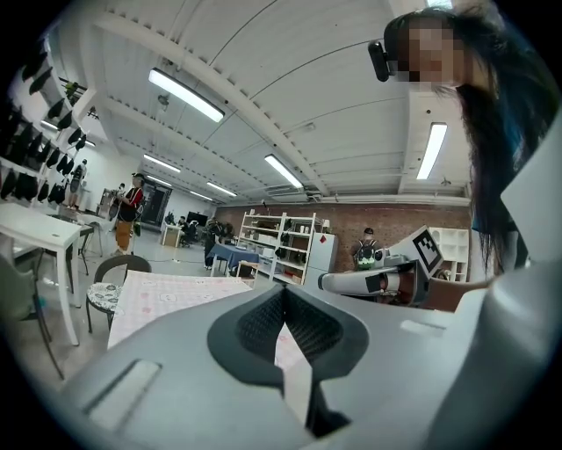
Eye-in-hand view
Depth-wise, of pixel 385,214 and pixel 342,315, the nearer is pixel 342,315.
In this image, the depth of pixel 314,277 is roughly 282 cm.
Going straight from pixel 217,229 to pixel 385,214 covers 410 cm.
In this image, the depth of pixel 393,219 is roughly 259 cm.
